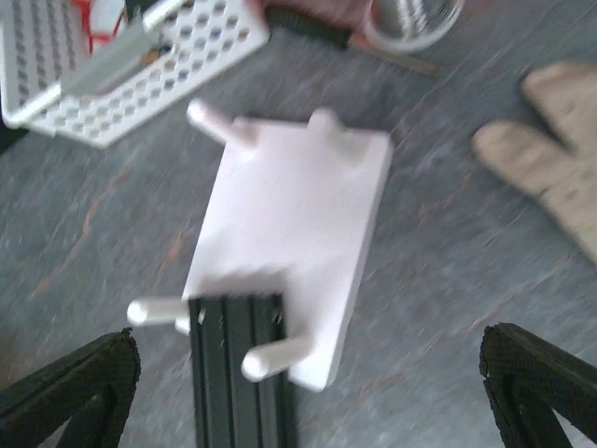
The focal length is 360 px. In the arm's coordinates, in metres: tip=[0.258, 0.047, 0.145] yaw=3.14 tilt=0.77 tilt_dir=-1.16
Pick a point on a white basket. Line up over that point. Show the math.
White basket: at (48, 75)
Going straight down, the gripper lands at: (385, 322)
Gap right in the image ≈ -0.271 m
Gap up in the image ≈ 0.210 m
Image right, in the arm's axes = (cos(yaw), sin(yaw)) = (cos(3.14), sin(3.14)) = (-1.000, 0.002)
Image up, in the arm's axes = (-sin(yaw), cos(yaw)) = (-0.002, -1.000)
Move = gap right * image right + gap up * image up = -0.271 * (-1.000, 0.002) + 0.210 * (-0.002, -1.000) = (0.271, -0.211) m
Goal = tip + move = (0.258, 0.047) + (0.271, -0.211) = (0.529, -0.164) m
Distance to move = sqrt(0.271^2 + (-0.211)^2) = 0.343 m
Already lined up (within 0.02 m)? 0.343 >= 0.02, so no
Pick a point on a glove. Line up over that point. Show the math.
Glove: at (556, 175)
Going straight down, the gripper lands at: (385, 322)
Gap right in the image ≈ 0.094 m
Gap up in the image ≈ 0.074 m
Image right, in the arm's axes = (cos(yaw), sin(yaw)) = (cos(3.14), sin(3.14)) = (-1.000, 0.002)
Image up, in the arm's axes = (-sin(yaw), cos(yaw)) = (-0.002, -1.000)
Move = gap right * image right + gap up * image up = 0.094 * (-1.000, 0.002) + 0.074 * (-0.002, -1.000) = (-0.094, -0.074) m
Goal = tip + move = (0.258, 0.047) + (-0.094, -0.074) = (0.164, -0.027) m
Distance to move = sqrt((-0.094)^2 + (-0.074)^2) = 0.120 m
Already lined up (within 0.02 m)? 0.120 >= 0.02, so no
